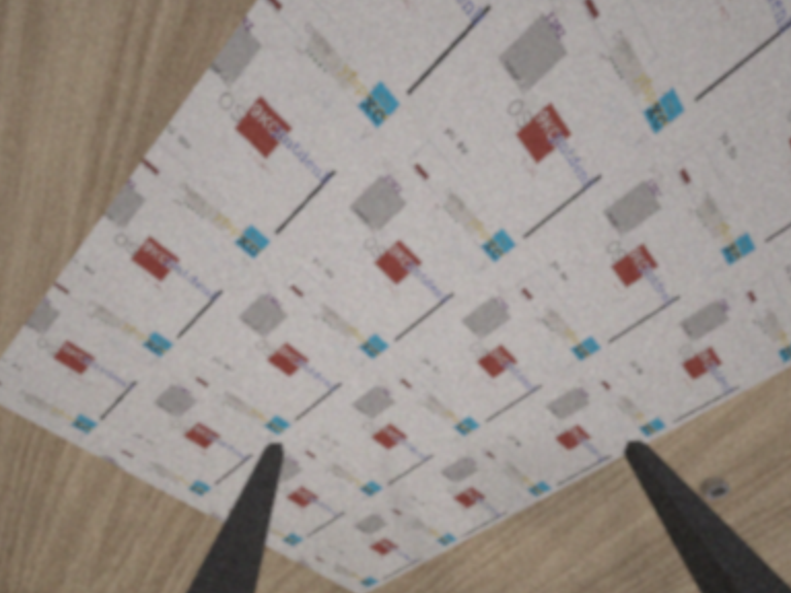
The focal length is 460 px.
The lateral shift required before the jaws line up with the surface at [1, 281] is 14 centimeters left.
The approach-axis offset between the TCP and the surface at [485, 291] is 6 centimeters.
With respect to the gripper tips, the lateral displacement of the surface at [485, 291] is 2 centimeters right.
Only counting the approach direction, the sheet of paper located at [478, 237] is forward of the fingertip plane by 6 centimeters.
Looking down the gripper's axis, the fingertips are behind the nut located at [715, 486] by 6 centimeters.
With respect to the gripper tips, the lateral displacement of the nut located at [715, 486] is 13 centimeters right.
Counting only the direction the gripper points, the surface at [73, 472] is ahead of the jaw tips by 6 centimeters.
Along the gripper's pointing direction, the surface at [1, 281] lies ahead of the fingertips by 6 centimeters.
